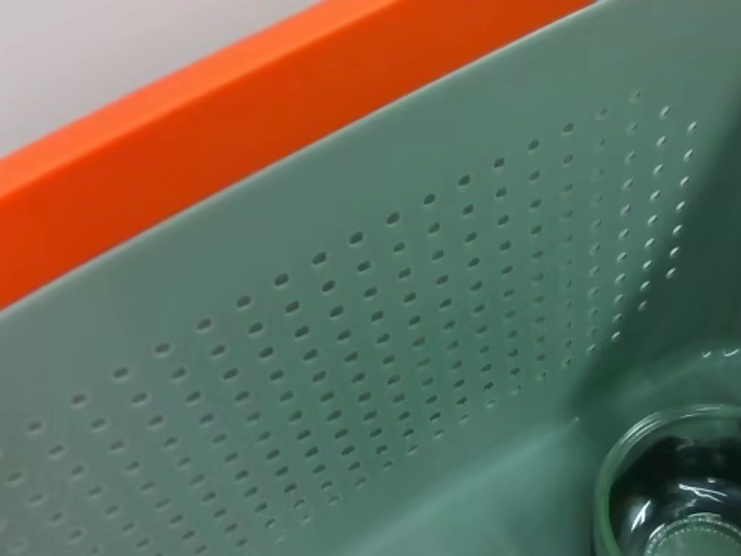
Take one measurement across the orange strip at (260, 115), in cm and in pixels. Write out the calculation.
Physical size: about 2.3 cm
Edges: (225, 48), (282, 157)
Size in pixels = sqrt((282 - 225)^2 + (157 - 48)^2) = 123 px
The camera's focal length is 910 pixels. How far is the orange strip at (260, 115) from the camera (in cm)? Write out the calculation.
Depth = focal length * physical size / size in pixels = 910 * 2.3 / 123 = 17.0 cm
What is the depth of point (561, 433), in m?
0.333
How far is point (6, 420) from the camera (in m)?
0.187
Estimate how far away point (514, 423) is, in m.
0.320
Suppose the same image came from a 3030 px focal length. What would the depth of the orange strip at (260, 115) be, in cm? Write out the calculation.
Depth = focal length * physical size / size in pixels = 3030 * 2.3 / 123 = 56.7 cm
